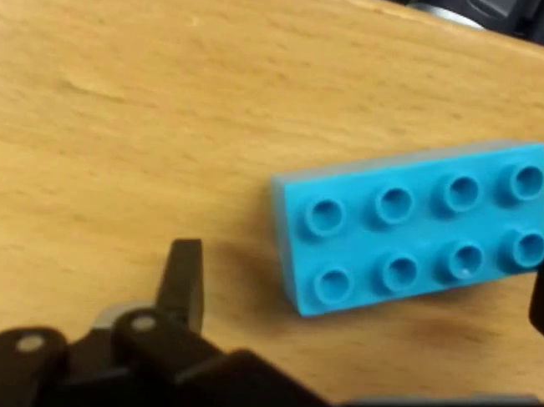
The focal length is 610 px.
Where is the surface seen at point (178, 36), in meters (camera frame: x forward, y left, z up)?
(0.153, 0.023, 0.041)

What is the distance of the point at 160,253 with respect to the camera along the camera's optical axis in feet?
0.531

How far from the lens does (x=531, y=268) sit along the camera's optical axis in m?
0.156

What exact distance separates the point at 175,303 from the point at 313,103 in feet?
0.214

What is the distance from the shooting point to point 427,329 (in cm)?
17.5

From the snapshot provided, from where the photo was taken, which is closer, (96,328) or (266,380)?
(266,380)

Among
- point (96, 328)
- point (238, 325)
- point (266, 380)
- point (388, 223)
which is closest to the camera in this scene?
point (266, 380)

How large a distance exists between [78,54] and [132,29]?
1.5 cm

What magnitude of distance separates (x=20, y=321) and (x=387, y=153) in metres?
0.107

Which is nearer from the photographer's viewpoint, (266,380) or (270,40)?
(266,380)

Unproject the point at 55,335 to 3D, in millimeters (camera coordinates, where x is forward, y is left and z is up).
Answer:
(108, 39, -24)

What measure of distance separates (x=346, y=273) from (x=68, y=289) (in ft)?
0.241

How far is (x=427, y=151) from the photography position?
6.44 inches

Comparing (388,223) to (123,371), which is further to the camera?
(388,223)

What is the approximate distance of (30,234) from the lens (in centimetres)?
15.7

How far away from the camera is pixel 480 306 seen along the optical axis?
0.175 m

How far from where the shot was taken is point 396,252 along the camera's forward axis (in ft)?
0.484

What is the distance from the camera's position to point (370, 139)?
0.533 feet

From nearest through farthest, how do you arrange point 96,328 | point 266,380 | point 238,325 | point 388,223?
point 266,380, point 96,328, point 388,223, point 238,325

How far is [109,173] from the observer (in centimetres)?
15.7

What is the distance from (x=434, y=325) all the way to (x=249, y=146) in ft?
0.243

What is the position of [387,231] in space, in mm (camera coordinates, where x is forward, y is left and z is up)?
(149, -28, -7)

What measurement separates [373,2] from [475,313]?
0.090 meters
